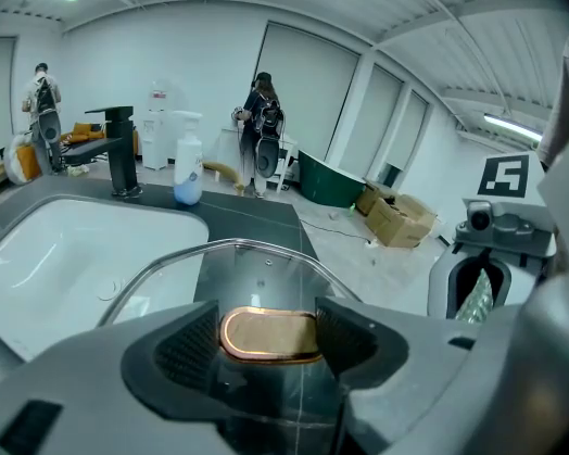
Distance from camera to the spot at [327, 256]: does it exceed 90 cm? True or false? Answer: true
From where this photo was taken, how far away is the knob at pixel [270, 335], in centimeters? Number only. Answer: 9.2
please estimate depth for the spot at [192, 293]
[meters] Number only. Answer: 0.161
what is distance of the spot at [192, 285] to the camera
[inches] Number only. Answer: 6.7
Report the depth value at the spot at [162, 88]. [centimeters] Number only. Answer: 152.0
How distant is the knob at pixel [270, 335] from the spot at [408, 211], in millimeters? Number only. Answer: 2891
